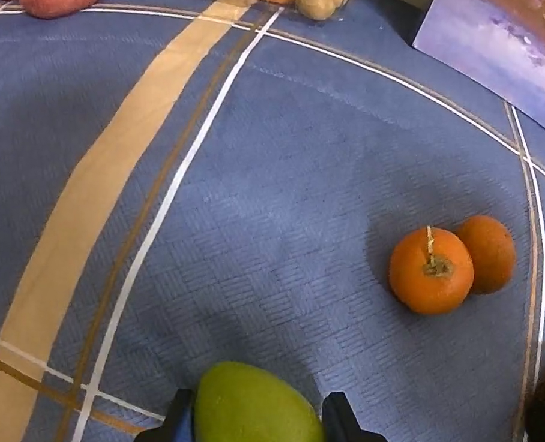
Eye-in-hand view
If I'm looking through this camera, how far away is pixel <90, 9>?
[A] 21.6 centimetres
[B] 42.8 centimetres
A
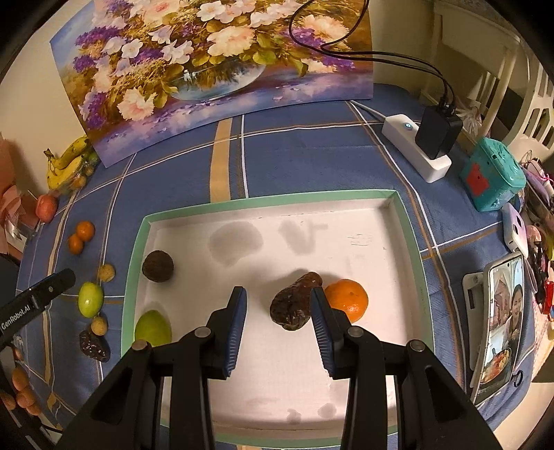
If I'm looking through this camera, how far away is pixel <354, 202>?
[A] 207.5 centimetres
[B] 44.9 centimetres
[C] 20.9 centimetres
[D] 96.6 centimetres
C
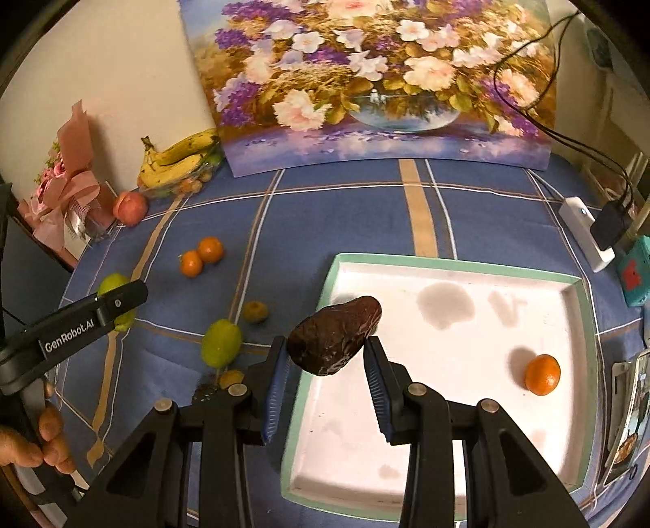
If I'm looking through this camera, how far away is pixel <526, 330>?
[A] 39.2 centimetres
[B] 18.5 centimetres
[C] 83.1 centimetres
B
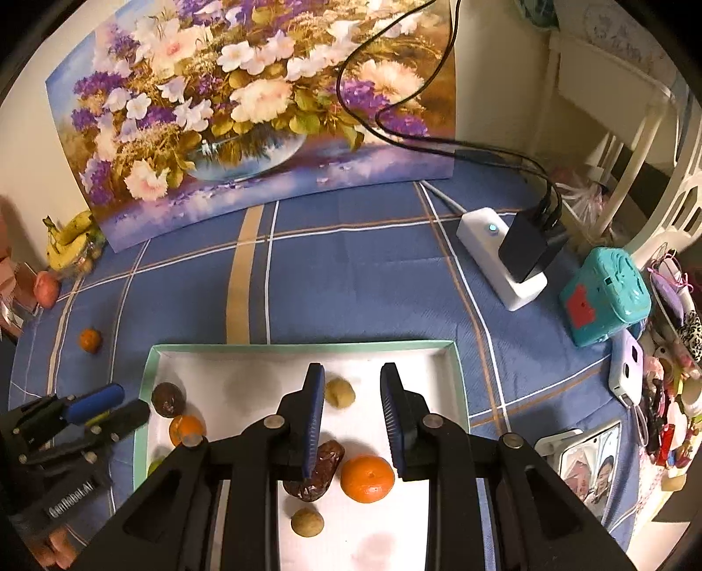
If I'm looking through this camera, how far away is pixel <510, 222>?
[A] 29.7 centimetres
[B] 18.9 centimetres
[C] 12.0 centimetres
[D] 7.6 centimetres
A
